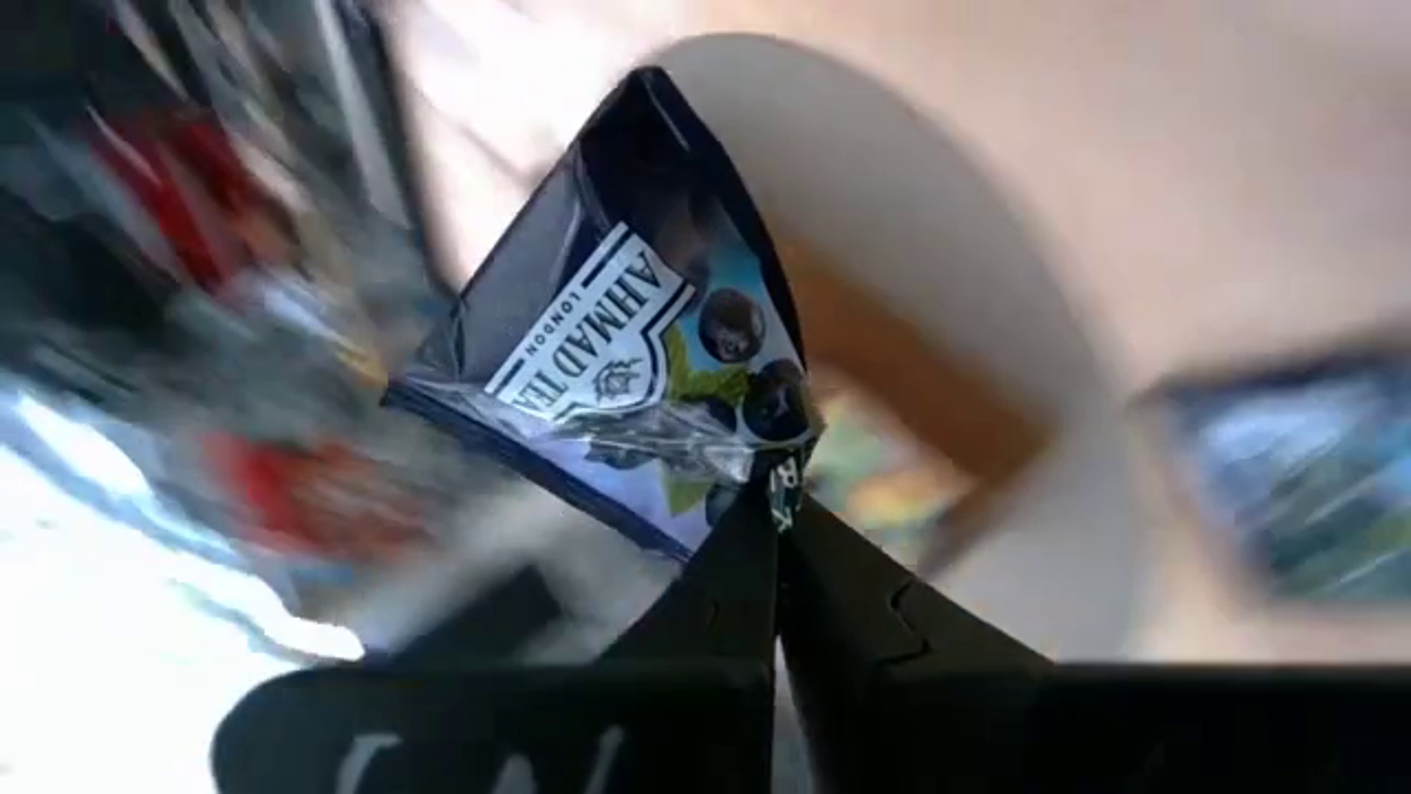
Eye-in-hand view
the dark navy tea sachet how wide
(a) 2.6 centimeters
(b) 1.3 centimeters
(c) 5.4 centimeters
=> (c) 5.4 centimeters
